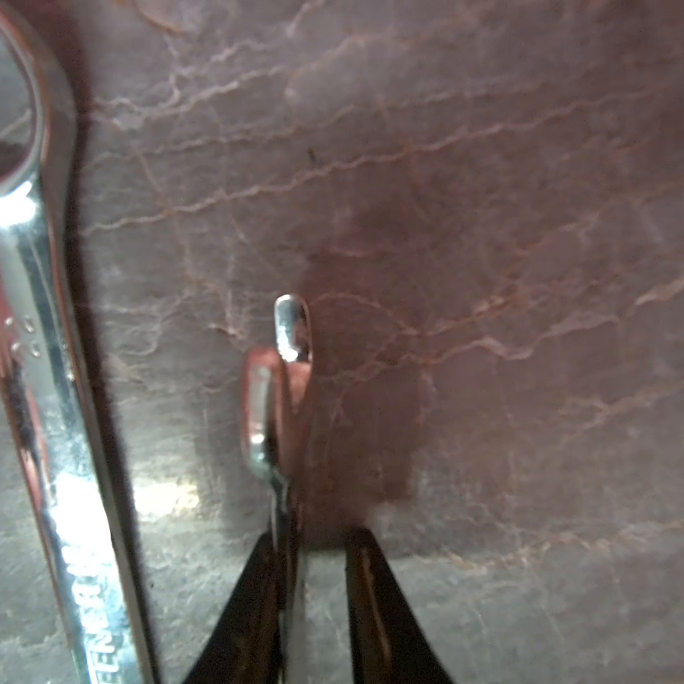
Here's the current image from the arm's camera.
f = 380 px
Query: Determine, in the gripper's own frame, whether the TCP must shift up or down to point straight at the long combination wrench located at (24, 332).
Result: up
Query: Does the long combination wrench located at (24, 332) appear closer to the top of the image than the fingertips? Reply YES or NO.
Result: YES
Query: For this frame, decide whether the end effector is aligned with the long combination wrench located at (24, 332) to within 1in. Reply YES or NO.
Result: NO
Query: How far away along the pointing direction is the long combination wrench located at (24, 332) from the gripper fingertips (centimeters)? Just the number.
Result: 1.0
